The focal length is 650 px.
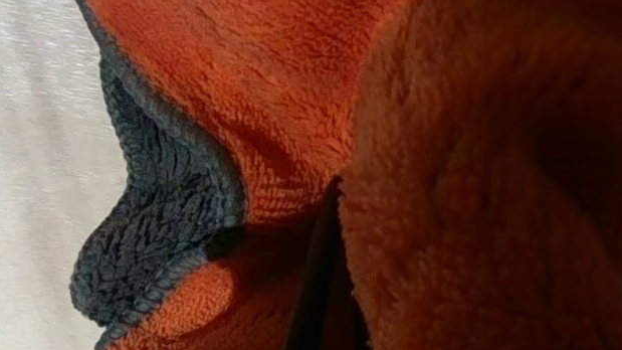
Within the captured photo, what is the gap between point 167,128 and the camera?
13.1cm

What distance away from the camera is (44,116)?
15.4cm

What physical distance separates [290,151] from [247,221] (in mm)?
17

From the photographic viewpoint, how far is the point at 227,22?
12.0cm

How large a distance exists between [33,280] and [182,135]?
7.0 centimetres

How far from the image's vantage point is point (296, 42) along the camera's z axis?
0.117 m

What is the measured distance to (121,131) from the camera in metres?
0.139

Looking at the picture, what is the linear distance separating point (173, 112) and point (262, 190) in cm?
2.3

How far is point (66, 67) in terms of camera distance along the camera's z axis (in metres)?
0.150

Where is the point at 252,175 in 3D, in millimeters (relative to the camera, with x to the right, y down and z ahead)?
(-11, 0, 126)

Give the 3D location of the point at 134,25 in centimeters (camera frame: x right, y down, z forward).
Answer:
(-3.3, -2.8, 12.8)

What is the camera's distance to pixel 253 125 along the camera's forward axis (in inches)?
4.88

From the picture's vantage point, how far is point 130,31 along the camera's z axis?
12.9 cm

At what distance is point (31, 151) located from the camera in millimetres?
158

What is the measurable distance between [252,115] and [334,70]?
0.018 m

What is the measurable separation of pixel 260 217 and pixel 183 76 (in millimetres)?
30

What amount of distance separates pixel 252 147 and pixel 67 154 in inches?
2.19

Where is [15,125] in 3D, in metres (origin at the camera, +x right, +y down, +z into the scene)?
(-0.068, -0.011, 0.156)
